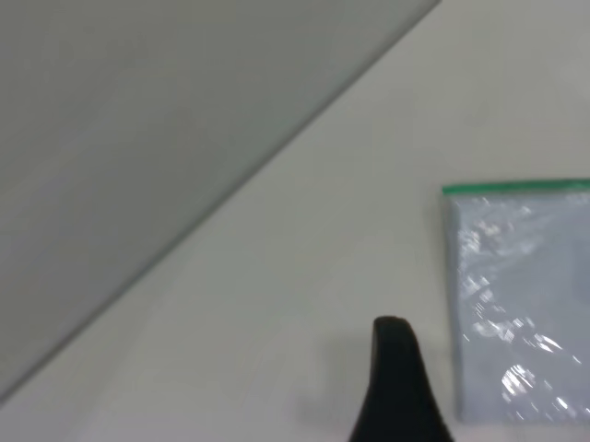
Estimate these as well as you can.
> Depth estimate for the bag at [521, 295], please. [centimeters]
55.7 centimetres
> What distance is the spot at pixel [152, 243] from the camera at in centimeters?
62.5 centimetres
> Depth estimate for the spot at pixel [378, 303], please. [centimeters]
58.4 centimetres
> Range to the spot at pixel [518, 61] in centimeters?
62.2 centimetres
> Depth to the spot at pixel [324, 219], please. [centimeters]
61.8 centimetres
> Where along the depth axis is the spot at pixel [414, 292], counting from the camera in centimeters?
58.0 centimetres
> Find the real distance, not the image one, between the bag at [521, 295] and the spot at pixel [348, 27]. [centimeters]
32.1 centimetres
